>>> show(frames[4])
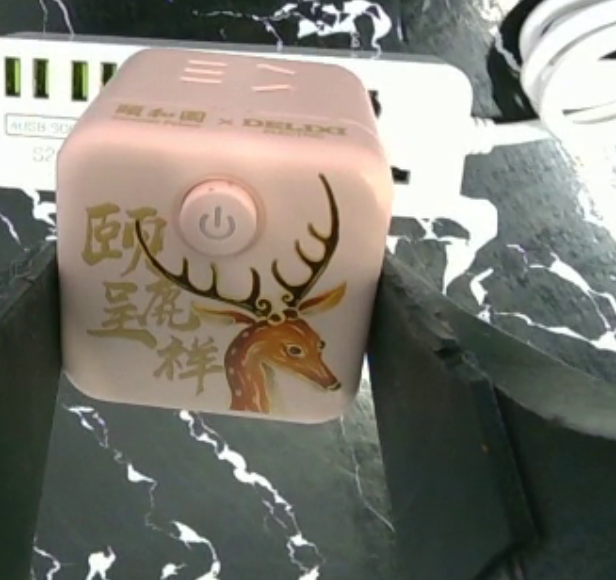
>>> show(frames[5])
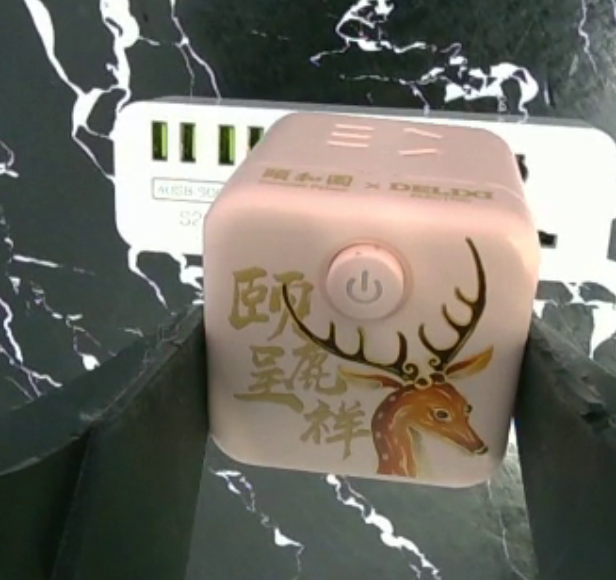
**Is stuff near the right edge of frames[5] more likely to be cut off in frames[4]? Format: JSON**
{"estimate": "no"}

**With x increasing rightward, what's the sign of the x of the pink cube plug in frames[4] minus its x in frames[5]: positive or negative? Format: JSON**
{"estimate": "negative"}

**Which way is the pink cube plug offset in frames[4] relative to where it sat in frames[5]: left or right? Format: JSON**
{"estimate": "left"}

